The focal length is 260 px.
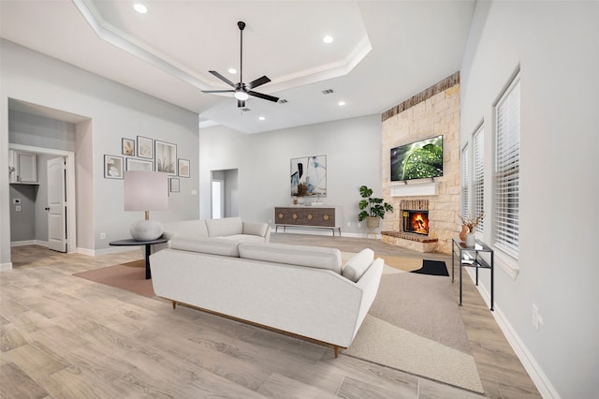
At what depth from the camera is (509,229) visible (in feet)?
7.38

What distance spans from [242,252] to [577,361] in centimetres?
187

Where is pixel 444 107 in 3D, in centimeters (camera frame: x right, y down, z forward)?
(279, -178, 500)

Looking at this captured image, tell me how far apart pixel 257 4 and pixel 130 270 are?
13.4ft

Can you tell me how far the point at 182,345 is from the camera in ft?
6.08

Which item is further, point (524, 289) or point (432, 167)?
point (432, 167)

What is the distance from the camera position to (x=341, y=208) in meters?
7.43

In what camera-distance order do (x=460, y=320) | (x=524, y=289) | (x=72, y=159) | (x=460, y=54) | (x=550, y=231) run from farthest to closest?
(x=72, y=159)
(x=460, y=54)
(x=460, y=320)
(x=524, y=289)
(x=550, y=231)

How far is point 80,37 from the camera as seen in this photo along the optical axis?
374 cm

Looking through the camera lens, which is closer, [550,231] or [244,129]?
[550,231]

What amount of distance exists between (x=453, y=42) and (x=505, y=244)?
10.3 feet

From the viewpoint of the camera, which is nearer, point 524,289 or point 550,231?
point 550,231

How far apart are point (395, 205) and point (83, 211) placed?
6.70 metres

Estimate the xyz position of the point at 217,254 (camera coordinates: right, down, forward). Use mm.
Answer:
(-659, 441, 2088)

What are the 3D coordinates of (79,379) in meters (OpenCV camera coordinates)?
(-1.27, 1.04, 1.50)

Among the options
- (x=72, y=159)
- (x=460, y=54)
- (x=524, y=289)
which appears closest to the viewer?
(x=524, y=289)

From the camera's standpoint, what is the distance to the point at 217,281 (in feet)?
6.64

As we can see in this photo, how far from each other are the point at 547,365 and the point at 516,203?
1228mm

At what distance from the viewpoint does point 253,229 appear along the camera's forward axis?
15.9 feet

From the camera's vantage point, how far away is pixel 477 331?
207 centimetres

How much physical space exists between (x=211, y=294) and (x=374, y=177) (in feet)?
19.5

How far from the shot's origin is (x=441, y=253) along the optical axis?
5.05 m

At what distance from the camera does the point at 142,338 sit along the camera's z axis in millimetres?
1943
